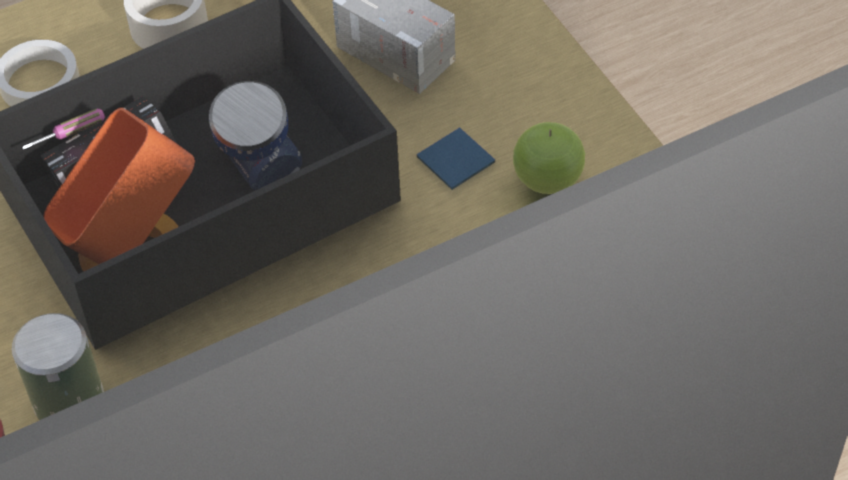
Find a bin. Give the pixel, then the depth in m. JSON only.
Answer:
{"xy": [129, 194], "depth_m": 1.779}

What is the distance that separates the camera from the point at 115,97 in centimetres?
195.0

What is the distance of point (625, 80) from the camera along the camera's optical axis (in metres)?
3.293

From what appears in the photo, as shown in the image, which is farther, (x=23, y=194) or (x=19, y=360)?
(x=23, y=194)

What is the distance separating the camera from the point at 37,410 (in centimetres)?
175.1

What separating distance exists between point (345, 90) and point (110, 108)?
27.4 centimetres

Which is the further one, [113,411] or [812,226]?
[812,226]

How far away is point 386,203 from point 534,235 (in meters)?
0.665

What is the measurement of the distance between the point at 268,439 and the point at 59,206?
2.116 ft

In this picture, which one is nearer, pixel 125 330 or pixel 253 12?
pixel 125 330

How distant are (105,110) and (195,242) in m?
0.254

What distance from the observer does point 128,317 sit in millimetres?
1820

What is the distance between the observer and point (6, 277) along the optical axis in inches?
74.44

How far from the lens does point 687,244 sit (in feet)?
4.599

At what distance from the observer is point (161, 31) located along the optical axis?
81.27 inches

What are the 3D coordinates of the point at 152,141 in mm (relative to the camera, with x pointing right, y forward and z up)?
(-281, 1775, 102)

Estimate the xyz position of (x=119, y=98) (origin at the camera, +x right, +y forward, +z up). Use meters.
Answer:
(-0.347, 1.955, 0.161)

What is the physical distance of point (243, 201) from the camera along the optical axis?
5.883 feet
